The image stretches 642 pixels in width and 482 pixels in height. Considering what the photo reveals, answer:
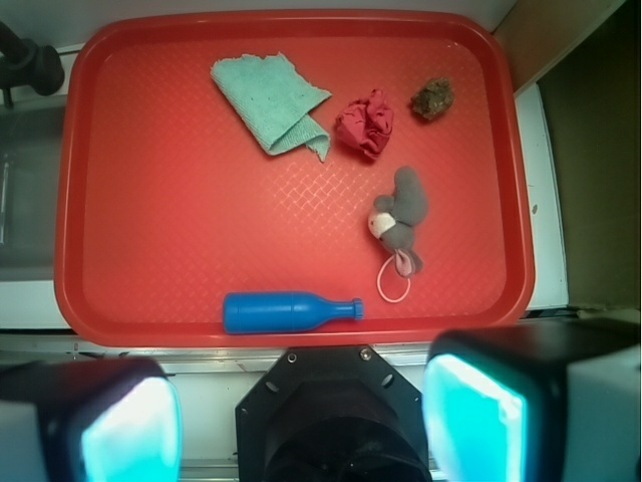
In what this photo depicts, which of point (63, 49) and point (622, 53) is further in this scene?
point (63, 49)

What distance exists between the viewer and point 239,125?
0.975 ft

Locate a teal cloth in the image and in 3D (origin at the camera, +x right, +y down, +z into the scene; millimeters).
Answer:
(268, 101), at (-33, -129, 294)

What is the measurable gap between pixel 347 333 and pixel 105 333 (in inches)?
7.79

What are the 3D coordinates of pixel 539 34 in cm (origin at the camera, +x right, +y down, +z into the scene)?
(20.3, -18.3, 26.1)

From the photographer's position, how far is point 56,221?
26.9cm

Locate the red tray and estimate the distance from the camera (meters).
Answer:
(111,312), 0.279 meters

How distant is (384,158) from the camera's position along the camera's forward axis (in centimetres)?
30.0

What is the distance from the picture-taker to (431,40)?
1.038ft

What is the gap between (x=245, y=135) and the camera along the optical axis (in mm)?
297

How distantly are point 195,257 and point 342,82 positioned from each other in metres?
0.210

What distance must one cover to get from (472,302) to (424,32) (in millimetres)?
263

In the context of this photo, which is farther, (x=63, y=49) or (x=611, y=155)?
(x=63, y=49)

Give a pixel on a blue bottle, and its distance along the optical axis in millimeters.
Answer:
[285, 312], 252 millimeters

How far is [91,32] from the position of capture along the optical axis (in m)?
0.299

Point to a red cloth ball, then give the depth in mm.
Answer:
(365, 123), 268 mm

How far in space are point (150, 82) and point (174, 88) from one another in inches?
0.92

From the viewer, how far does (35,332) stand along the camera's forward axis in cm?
27.8

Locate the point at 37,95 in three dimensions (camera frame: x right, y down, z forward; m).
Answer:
(-0.259, -0.145, 0.295)

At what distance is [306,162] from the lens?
29.6cm

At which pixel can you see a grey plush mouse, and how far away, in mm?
(400, 216), 259 mm

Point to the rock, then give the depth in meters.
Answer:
(432, 97), 0.287 meters
